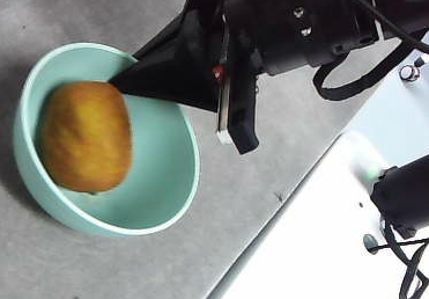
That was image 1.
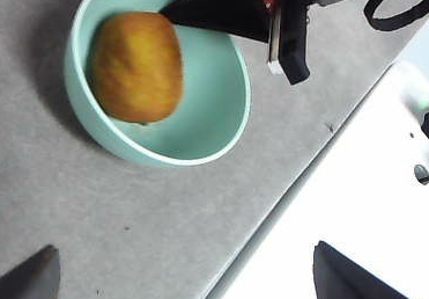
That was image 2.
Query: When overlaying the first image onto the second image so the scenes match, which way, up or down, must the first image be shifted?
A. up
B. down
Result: A. up
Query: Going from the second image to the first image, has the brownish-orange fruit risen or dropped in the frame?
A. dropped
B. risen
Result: A. dropped
